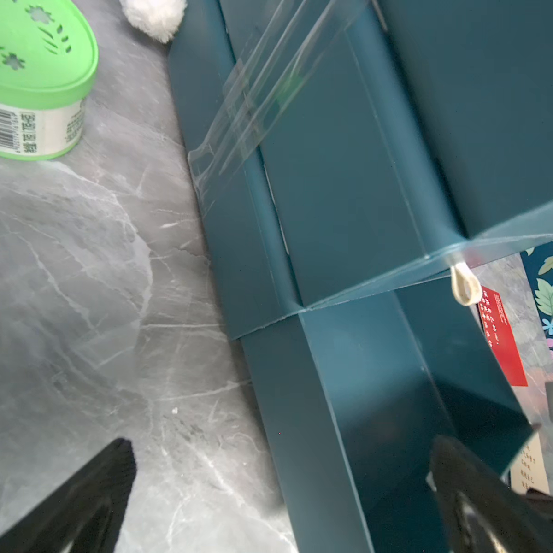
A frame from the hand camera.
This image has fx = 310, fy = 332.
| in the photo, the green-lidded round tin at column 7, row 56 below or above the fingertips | above |
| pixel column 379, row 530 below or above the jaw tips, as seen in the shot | below |
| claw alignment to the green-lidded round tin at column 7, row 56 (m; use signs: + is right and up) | (-0.119, +0.108) |
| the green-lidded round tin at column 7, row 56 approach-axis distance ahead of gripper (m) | 0.094 |
